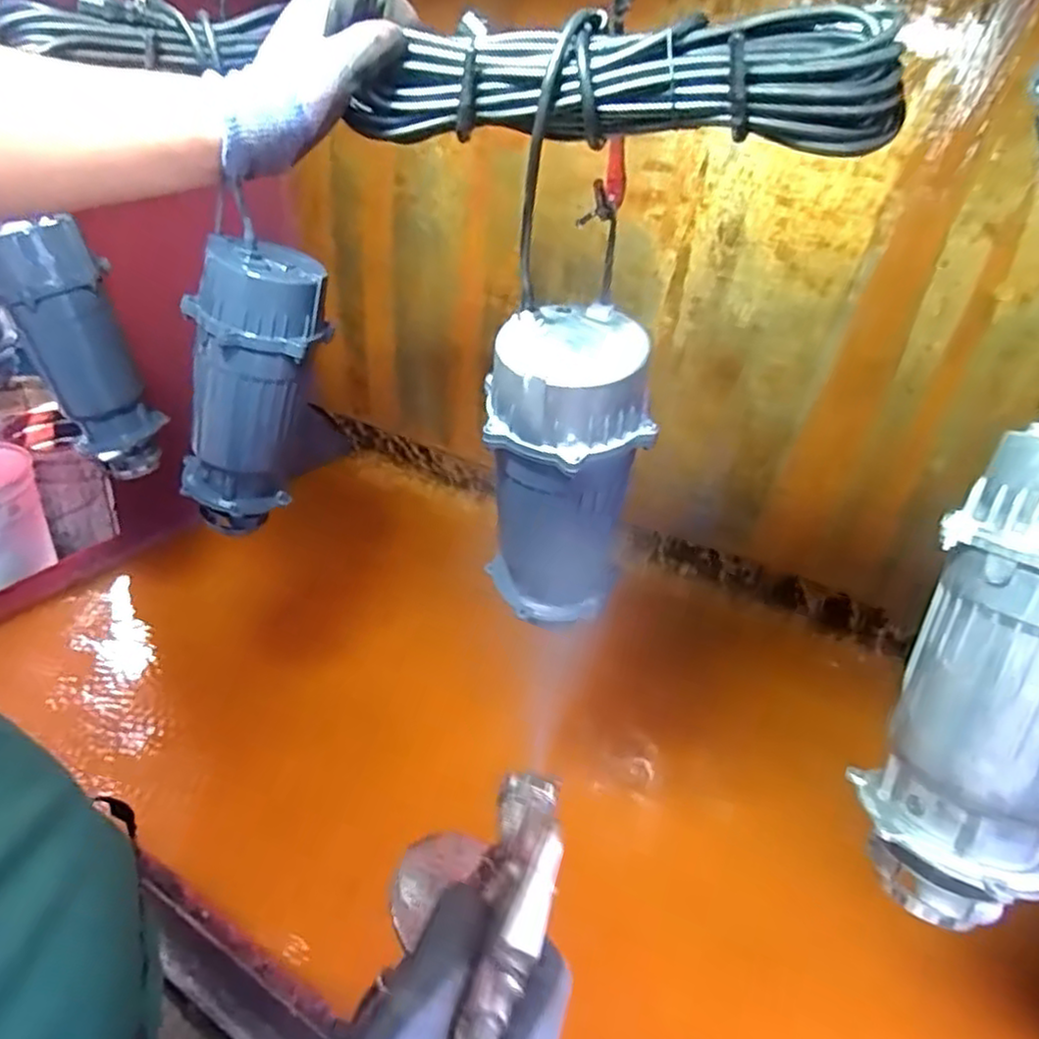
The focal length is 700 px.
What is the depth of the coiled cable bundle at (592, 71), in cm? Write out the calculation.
Endpoints: (354, 99), (908, 102)
Actual size: about 36.2 cm
Apparent size = sqrt((908 - 354)^2 + (102 - 99)^2) = 554 px
Depth = focal length * actual size / apparent size = 700 * 36.2 / 554 = 45.7 cm
